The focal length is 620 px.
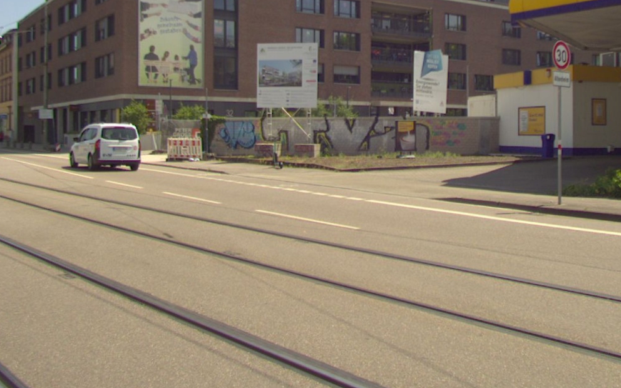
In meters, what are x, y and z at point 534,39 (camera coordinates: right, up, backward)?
(24.59, 16.41, -66.02)

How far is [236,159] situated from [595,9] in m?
16.9

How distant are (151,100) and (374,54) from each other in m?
21.5

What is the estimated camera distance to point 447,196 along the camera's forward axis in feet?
47.9

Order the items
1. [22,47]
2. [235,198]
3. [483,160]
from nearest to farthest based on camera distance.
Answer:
[235,198] < [483,160] < [22,47]

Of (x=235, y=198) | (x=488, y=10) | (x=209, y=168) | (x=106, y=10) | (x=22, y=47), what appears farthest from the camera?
(x=22, y=47)

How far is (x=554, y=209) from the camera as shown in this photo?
12.3 m

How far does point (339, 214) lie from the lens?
1109 centimetres

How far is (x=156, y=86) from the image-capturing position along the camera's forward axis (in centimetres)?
4670

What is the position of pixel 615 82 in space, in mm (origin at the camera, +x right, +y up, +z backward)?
(12257, 4342, -24224)

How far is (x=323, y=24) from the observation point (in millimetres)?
53267

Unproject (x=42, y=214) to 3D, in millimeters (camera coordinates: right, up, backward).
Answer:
(-4470, -320, -10826)

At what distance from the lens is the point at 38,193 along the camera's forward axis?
49.2ft

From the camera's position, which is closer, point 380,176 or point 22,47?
point 380,176

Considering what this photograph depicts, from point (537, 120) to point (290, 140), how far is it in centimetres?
1172

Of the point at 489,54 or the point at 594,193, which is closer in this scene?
the point at 594,193

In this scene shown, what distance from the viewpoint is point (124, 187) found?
641 inches

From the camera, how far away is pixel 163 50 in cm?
4685

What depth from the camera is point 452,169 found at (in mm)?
21929

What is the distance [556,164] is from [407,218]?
13.6 metres

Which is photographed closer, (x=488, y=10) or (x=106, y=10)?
(x=106, y=10)

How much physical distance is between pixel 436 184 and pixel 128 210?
380 inches

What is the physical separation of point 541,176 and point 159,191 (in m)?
11.4
